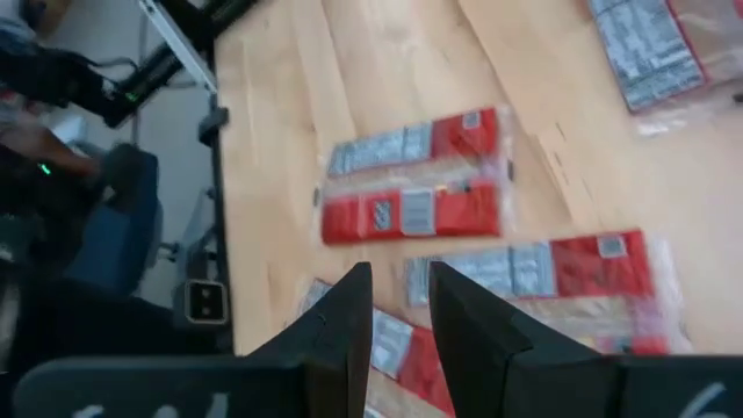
The packet near (413,191) — how wide is it in reality? [centimeters]
9.6
What depth does the camera see the packet near (413,191) at? [centimeters]
30.4
